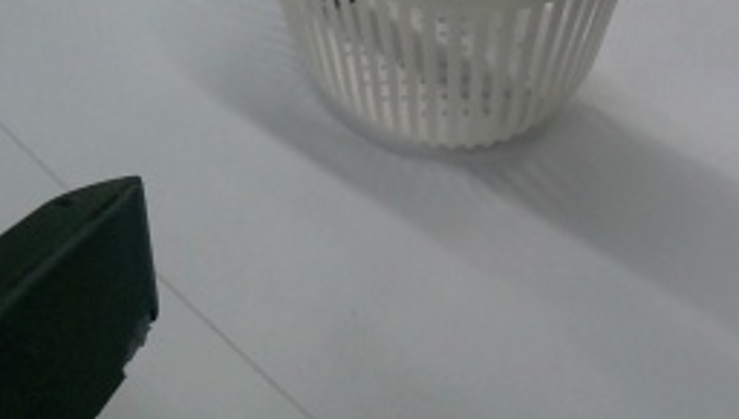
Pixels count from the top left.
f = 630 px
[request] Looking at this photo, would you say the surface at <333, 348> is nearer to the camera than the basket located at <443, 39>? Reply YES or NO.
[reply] NO
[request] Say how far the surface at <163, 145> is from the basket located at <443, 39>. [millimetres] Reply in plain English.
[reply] From the surface at <163, 145> to the basket located at <443, 39> it is 133 mm.
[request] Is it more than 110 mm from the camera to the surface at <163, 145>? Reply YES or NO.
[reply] YES
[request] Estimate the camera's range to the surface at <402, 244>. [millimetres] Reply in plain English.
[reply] The photo places the surface at <402, 244> at a depth of 227 mm.
